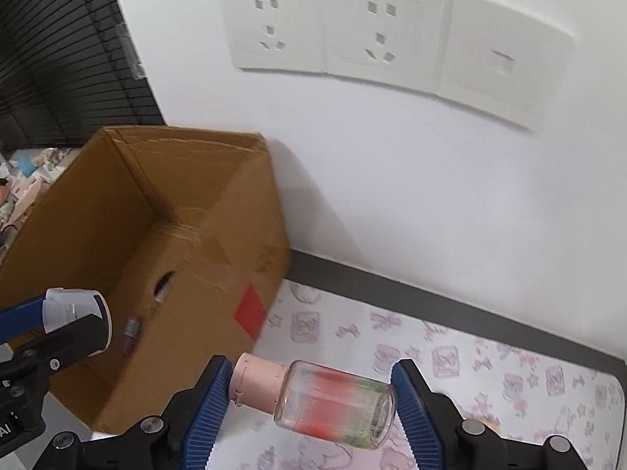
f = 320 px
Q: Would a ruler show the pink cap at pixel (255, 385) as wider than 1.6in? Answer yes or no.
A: No
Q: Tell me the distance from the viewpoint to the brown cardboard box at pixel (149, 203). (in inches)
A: 19.0in
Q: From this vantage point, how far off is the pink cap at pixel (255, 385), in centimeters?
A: 10.7cm
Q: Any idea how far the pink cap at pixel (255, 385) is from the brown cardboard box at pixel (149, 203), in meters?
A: 0.484m
